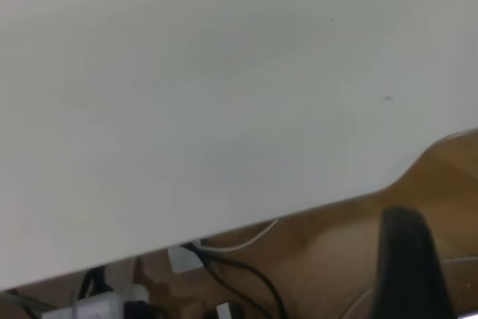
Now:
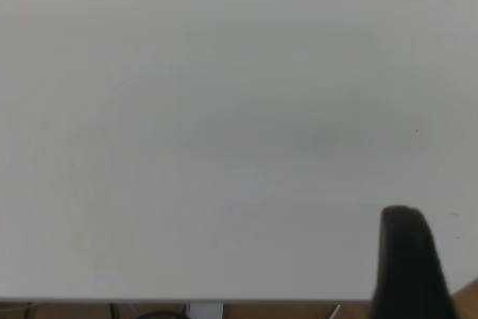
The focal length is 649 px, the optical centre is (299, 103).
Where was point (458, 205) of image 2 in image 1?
[390, 87]
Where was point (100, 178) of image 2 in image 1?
[10, 152]
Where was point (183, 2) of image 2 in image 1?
out of view
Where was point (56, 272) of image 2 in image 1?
out of view
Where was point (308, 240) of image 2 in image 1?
[248, 162]
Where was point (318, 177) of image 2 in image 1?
[242, 94]
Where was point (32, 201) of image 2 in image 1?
out of view
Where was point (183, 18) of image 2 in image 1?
out of view
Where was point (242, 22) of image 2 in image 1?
out of view
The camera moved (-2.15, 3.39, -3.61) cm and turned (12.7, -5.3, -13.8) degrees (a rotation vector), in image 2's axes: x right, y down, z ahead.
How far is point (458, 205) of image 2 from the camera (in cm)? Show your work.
Same point in image 1: (390, 87)
Lens distortion: small
Corrected for the turn = (390, 87) rotated by (-12.7, 5.3, 13.8) degrees = (438, 263)
Shift in y = 263 - 205 = 58 px
Pixels from centre = 263 - 103 = 160 px
Depth = (focal length * move down - pixels from centre * move ahead) / shift = (649 * 3.39 - 160 * (-3.61)) / 58 = (2200.11 - (-577.6)) / 58 = 2777.71 / 58 = 47.9 cm
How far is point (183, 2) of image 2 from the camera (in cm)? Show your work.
Same point in image 1: out of view, so can't triangulate
Depth by eye ~ 55.3 cm
